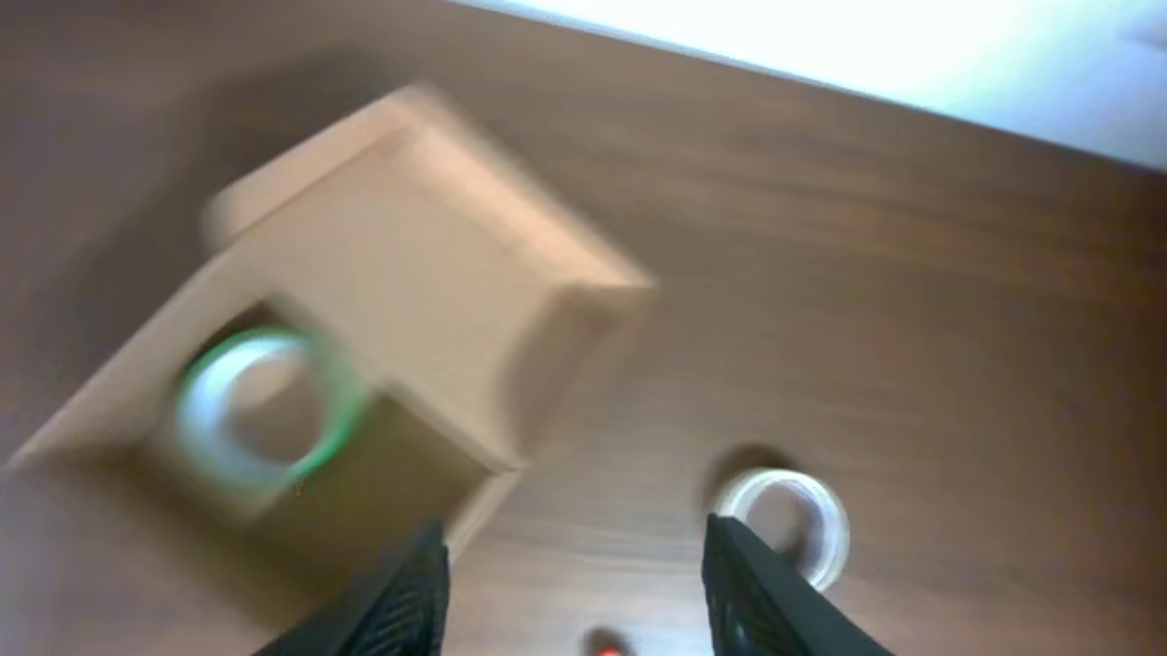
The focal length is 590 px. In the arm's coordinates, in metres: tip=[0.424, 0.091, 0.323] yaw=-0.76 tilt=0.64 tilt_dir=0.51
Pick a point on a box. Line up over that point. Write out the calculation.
Box: at (394, 245)
Going straight down, the gripper lands at: (476, 456)
Gap right in the image ~ -0.064 m
Gap up in the image ~ 0.150 m
Image right, in the arm's axes = (cos(yaw), sin(yaw)) = (cos(-0.76), sin(-0.76)) = (0.725, -0.689)
Image up, in the arm's axes = (-sin(yaw), cos(yaw)) = (0.689, 0.725)
Move = gap right * image right + gap up * image up = -0.064 * (0.725, -0.689) + 0.150 * (0.689, 0.725) = (0.057, 0.153) m
Goal = tip + move = (0.424, 0.091) + (0.057, 0.153) = (0.481, 0.244) m
Distance to move = sqrt(0.057**2 + 0.153**2) = 0.163 m
Lined up before moving (within 0.02 m)? 0.163 >= 0.02, so no
